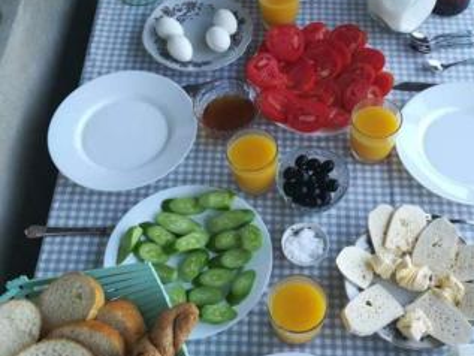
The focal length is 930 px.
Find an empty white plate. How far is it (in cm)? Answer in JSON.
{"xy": [121, 130], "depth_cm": 145.2}
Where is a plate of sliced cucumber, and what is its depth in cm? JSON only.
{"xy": [199, 250], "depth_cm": 131.1}
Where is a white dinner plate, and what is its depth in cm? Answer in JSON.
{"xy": [253, 264], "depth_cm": 128.7}
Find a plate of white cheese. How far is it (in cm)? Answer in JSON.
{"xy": [413, 280], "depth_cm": 125.0}
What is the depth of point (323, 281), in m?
1.29
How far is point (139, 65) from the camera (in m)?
1.54
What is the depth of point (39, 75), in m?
1.62
